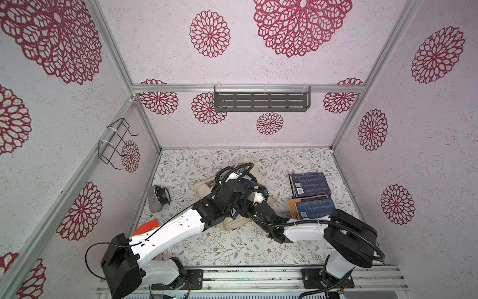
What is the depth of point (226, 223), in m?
0.884
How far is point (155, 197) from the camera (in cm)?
89.3
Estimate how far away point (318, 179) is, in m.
1.010
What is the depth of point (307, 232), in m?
0.560
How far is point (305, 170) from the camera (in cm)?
112.8
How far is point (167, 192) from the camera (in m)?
0.996
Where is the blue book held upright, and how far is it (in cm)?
(301, 185), 99.2 cm
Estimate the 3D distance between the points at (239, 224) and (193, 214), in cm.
41.6
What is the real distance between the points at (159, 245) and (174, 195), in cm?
60.9
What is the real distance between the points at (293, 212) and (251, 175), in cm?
29.1
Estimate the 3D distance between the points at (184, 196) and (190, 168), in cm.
19.5
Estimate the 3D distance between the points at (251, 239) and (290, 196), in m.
0.315
